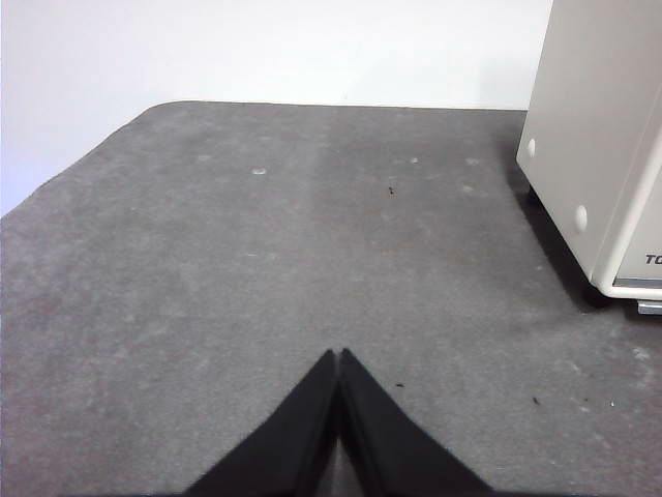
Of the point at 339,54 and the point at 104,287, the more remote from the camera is the point at 339,54.
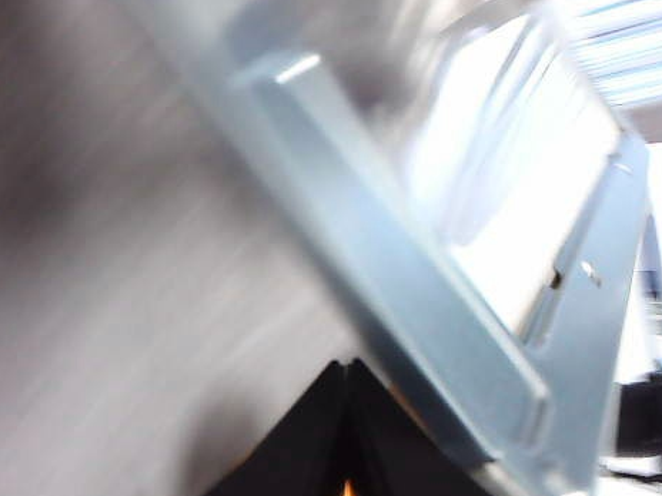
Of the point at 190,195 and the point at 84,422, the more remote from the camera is the point at 190,195.
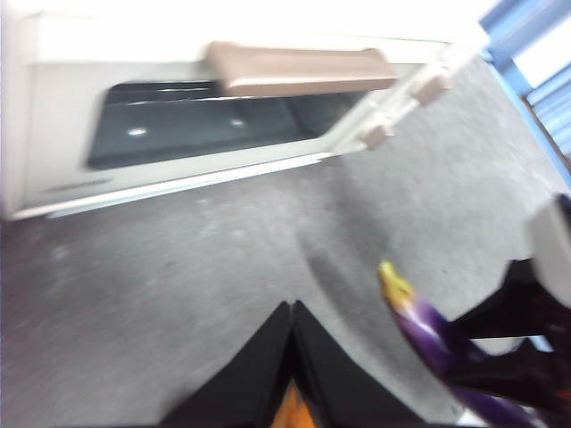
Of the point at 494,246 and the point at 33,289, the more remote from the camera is the point at 494,246.
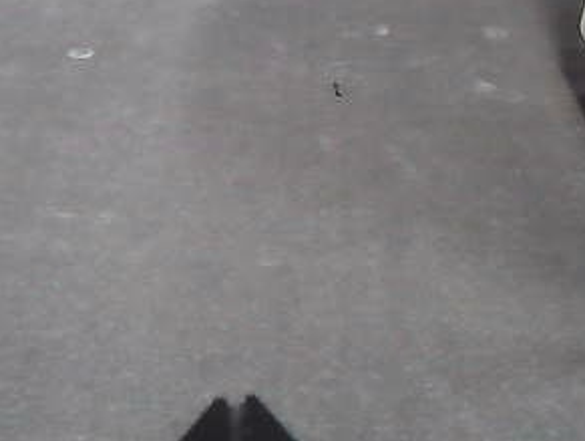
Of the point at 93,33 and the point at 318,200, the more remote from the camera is the point at 93,33.
